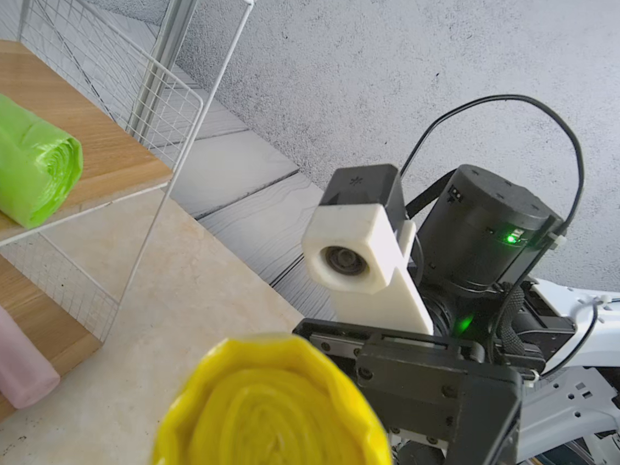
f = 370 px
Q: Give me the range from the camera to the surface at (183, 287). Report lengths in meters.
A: ~0.604 m
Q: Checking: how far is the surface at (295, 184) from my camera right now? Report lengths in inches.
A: ~29.3 in
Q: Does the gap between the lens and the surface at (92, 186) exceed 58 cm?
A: No
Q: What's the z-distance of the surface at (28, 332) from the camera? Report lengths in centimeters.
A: ~37.7 cm
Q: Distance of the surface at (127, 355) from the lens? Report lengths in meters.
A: ~0.449 m
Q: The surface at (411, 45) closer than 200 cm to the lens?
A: Yes
